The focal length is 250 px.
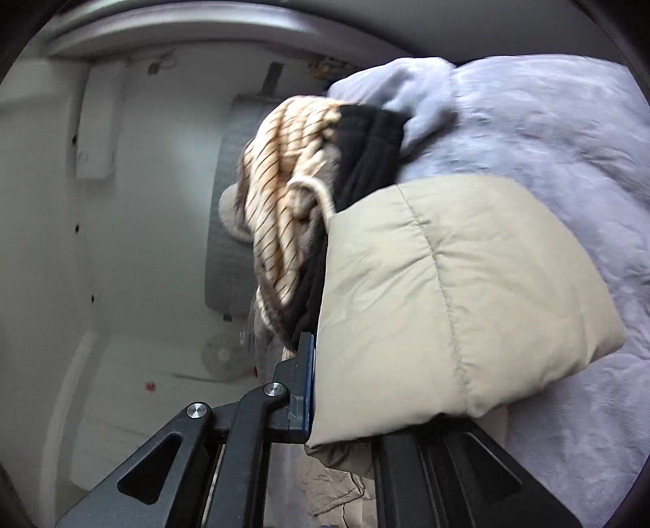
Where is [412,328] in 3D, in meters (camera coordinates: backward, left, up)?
(-0.078, -0.030, -0.018)

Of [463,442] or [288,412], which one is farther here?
[288,412]

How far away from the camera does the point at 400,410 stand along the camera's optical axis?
0.197 feet

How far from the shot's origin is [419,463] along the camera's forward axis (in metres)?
0.045

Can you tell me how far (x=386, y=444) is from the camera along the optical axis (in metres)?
0.054

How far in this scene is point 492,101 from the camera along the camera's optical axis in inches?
6.67

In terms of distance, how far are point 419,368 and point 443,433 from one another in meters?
0.022

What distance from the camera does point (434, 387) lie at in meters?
0.060

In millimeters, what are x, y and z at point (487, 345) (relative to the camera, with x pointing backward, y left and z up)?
(-62, -50, -22)

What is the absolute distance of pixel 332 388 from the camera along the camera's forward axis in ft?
0.262

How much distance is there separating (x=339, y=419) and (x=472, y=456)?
0.045m

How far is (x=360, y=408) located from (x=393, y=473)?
0.086 feet

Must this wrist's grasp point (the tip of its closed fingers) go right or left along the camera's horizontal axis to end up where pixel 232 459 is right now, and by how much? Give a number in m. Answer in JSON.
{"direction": "left", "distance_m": 0.024}

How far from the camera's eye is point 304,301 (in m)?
0.515

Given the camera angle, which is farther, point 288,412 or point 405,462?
point 288,412

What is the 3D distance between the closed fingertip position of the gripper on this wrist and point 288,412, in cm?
5.7

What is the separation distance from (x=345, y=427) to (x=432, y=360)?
0.034 meters

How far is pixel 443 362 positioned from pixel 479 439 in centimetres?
2.8

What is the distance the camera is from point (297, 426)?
0.069 metres

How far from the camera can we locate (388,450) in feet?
0.168

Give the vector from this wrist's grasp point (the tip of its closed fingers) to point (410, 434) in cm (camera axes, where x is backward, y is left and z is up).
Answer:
(7.4, -2.3, -0.8)

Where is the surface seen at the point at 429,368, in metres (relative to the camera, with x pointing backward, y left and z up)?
(-0.065, -0.031, -0.028)

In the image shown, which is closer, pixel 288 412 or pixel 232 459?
pixel 232 459
